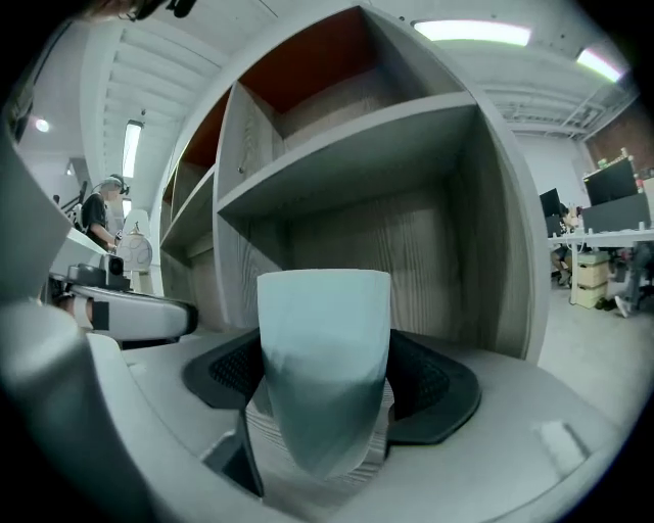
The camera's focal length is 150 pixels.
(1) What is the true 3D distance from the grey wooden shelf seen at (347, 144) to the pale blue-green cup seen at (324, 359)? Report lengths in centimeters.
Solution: 12.0 cm
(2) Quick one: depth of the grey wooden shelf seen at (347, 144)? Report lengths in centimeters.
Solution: 8.8 cm
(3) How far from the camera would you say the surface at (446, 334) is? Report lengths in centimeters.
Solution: 15.9 cm
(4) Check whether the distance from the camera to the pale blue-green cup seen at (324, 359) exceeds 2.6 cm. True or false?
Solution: true
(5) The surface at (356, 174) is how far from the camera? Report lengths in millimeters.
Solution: 130 mm
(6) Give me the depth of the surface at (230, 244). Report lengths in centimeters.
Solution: 16.7 cm
